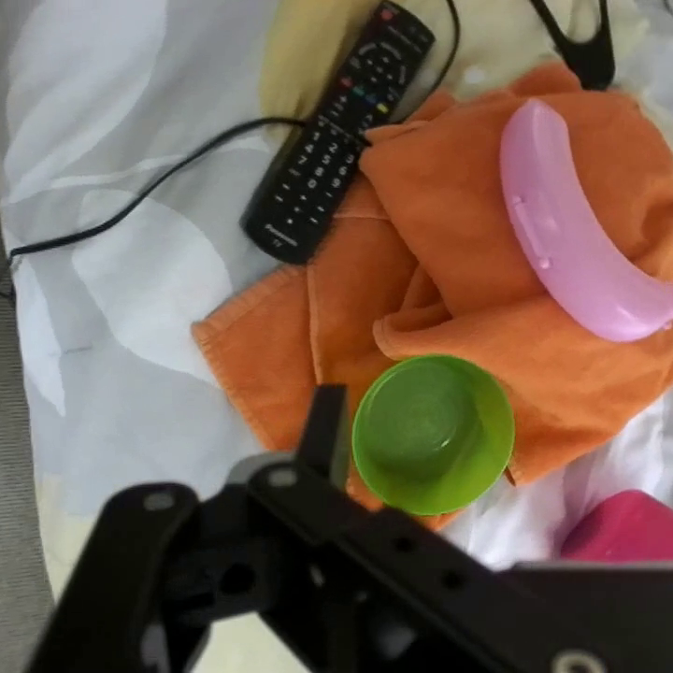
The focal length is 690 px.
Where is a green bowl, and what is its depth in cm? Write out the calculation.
Position in the image: (434, 434)
Opposite edges: (372, 494), (492, 374)
Apparent span = sqrt((492 - 372)^2 + (494 - 374)^2) = 170 px
Physical span: about 12.5 cm
Distance = focal length * physical span / apparent span = 690 * 12.5 / 170 = 50.7 cm
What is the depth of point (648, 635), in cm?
8.4
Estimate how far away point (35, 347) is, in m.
0.473
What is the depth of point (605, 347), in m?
0.495
